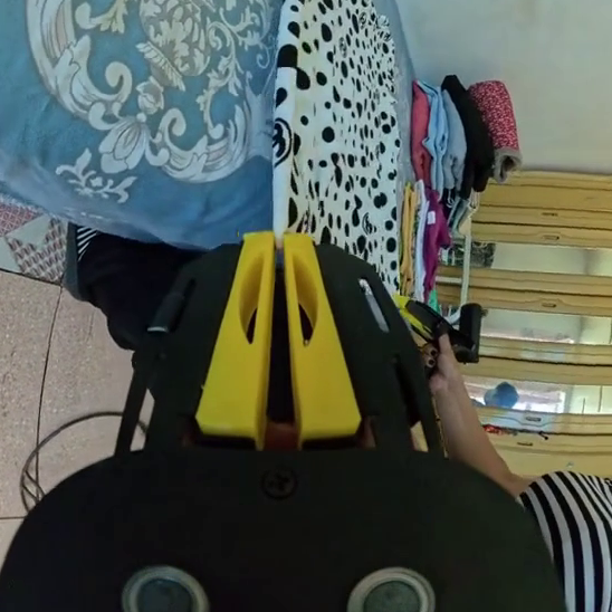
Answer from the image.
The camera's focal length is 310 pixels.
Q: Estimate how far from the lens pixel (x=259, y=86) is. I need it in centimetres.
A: 27.4
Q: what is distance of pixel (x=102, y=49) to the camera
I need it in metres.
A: 0.124
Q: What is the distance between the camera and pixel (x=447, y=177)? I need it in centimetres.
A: 124.9
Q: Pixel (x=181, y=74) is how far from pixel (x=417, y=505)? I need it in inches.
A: 11.1
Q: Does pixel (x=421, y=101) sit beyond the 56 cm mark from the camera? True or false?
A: True
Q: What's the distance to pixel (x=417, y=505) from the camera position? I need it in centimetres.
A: 5.2
